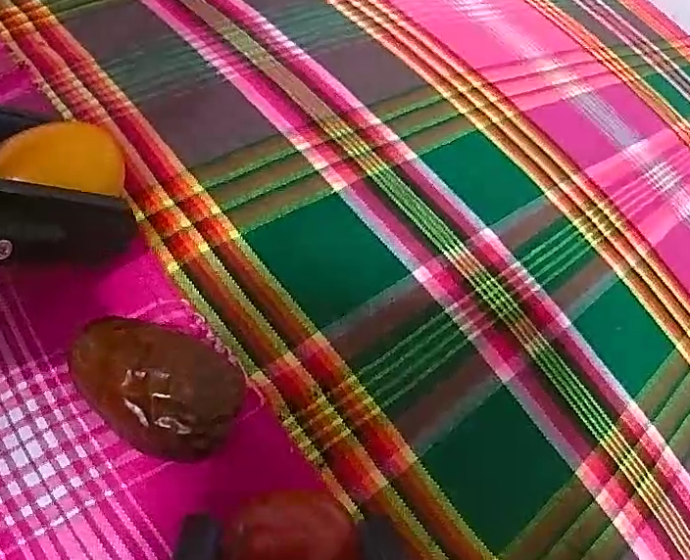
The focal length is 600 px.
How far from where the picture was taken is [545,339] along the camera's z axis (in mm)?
177

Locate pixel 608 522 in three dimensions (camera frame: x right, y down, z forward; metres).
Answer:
(0.075, 0.064, 0.148)

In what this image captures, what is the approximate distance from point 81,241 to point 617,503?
15.8cm

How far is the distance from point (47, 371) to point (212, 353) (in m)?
0.044

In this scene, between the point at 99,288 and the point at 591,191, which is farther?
the point at 591,191

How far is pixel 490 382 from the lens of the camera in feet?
0.532

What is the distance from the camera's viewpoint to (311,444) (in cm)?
13.8

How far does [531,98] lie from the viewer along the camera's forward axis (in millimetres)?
256

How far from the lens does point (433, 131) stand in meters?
0.220

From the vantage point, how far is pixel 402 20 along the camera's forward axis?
0.266 m

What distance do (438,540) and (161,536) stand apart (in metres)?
0.065

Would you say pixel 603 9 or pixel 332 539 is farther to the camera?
pixel 603 9

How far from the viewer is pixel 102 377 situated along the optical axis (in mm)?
117

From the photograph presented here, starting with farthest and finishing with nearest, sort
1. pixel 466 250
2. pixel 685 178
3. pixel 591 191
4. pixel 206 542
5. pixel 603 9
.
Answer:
pixel 603 9 > pixel 685 178 > pixel 591 191 > pixel 466 250 > pixel 206 542

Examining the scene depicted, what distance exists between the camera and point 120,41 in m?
0.209

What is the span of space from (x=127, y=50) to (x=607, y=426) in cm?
20.9

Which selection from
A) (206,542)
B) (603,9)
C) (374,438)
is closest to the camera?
(206,542)

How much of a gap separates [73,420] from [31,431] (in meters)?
0.010

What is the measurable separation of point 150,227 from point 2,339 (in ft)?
0.168

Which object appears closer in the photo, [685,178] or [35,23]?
[35,23]

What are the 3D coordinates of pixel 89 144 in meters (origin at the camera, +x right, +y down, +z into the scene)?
(-0.062, -0.036, 0.139)

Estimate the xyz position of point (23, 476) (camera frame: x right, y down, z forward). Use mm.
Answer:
(-71, 42, 115)

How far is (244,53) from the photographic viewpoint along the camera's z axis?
0.721 ft
